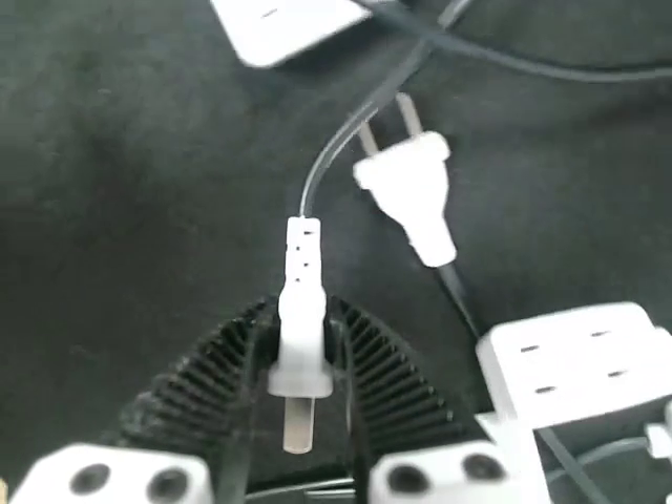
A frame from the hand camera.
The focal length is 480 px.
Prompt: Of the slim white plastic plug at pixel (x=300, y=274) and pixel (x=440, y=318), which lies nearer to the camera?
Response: slim white plastic plug at pixel (x=300, y=274)

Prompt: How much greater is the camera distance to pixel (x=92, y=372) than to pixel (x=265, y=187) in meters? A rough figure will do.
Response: 0.03

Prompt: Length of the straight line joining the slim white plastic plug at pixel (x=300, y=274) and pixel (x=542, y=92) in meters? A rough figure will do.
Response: 0.08

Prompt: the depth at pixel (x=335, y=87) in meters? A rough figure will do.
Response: 0.13

